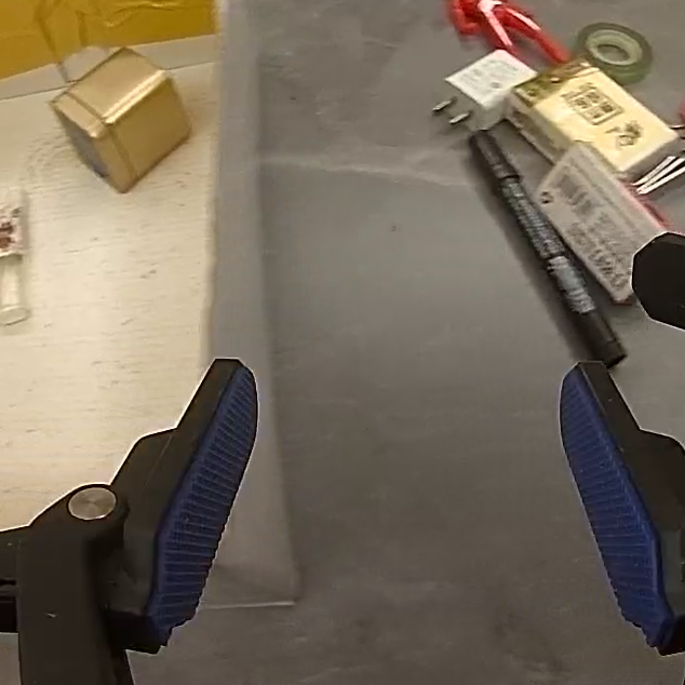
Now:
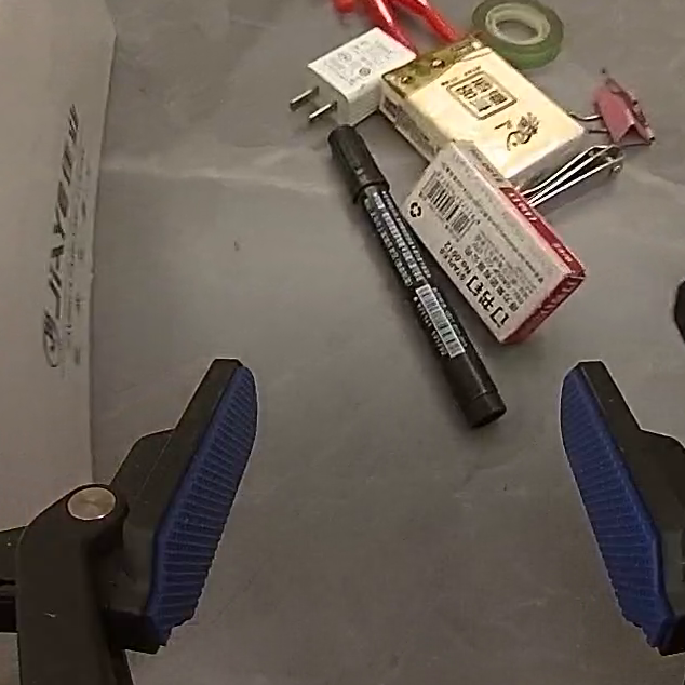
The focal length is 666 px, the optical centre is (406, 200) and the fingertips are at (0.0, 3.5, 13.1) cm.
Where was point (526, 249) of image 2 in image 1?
[642, 226]
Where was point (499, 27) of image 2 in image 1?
[598, 50]
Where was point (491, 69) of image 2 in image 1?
[600, 85]
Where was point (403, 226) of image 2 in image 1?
[536, 210]
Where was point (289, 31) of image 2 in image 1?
[416, 50]
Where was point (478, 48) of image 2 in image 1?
[587, 67]
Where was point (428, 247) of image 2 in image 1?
[558, 228]
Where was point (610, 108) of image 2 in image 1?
out of view
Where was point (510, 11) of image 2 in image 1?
[607, 36]
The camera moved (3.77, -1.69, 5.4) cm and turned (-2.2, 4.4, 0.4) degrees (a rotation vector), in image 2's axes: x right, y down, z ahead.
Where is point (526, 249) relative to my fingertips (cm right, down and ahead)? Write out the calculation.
Match in image 1: (642, 226)
Lens distortion: too large to triangulate
Depth by eye ≈ 22.4 cm
Right of the camera = (x - centre x) × depth / focal length = (526 - 406) × 22.4 / 666 = 4.0 cm
Down from the camera = (y - centre y) × depth / focal length = (249 - 200) × 22.4 / 666 = 1.6 cm
Offset = (right, down, depth) - fingertips = (4.0, 1.6, 22.4) - (0.0, 3.5, 13.1) = (4.0, -1.9, 9.3) cm
Between the fingers? no
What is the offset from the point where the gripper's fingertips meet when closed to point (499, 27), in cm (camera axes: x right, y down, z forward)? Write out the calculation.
Match in image 1: (598, 50)
Lens distortion: too large to triangulate
Depth by eye ≈ 33.7 cm
Right of the camera ≈ 4.9 cm
Down from the camera ≈ -9.0 cm
Offset = (right, down, depth) - fingertips = (4.9, -9.0, 33.7) - (0.0, 3.5, 13.1) = (4.9, -12.5, 20.6) cm
Between the fingers? no
